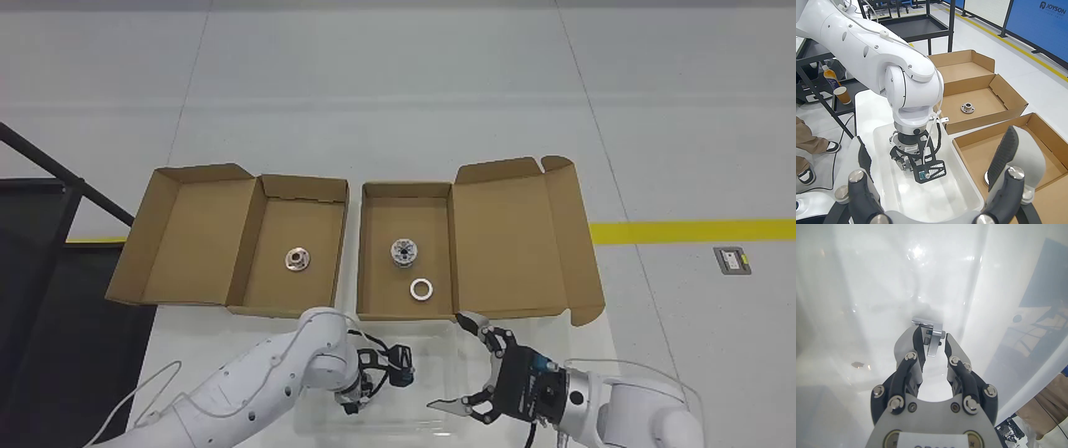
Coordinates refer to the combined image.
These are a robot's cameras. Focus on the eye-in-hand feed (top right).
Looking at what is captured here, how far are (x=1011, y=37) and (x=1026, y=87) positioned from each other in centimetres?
143.7

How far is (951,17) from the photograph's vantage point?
75.9 centimetres

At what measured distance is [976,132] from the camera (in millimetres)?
464

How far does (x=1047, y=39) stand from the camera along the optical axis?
187.0 centimetres

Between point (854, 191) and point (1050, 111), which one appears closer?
point (854, 191)

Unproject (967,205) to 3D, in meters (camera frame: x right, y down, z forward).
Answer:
(0.088, 0.239, 0.346)

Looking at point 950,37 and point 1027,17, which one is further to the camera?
point 1027,17

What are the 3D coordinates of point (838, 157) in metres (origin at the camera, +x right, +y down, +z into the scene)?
(-0.714, 0.350, 1.091)

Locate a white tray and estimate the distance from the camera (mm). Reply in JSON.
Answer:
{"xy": [958, 193], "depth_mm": 371}

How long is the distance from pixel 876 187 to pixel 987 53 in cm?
225.7

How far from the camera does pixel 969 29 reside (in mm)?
2728

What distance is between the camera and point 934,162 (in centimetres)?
31.7

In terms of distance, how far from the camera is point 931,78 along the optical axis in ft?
0.859

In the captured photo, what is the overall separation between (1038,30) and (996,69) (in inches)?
36.30

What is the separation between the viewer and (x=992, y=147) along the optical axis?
1.520 ft

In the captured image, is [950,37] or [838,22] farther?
[950,37]

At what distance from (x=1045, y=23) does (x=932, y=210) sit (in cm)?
257.1

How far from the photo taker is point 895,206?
35.2cm
